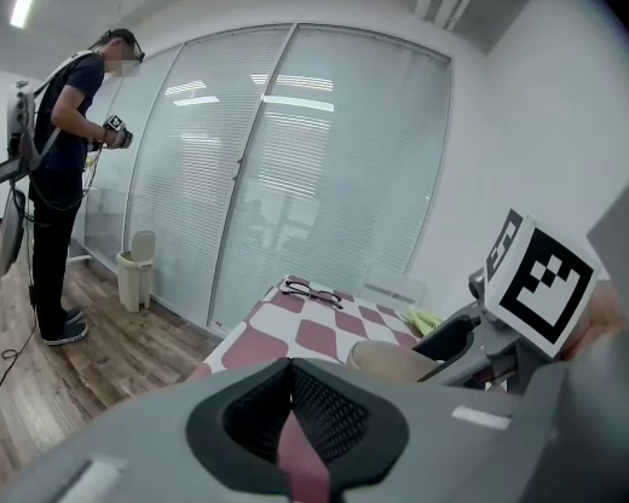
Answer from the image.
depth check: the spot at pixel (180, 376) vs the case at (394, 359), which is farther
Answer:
The spot at pixel (180, 376)
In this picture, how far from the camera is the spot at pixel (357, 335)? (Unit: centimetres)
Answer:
30.7 centimetres
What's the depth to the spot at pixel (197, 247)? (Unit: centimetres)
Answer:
106.3 centimetres
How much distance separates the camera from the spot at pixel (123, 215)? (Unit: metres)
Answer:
1.108 metres
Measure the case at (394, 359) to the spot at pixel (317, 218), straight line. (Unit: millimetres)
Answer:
868 millimetres
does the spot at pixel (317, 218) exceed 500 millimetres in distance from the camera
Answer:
Yes
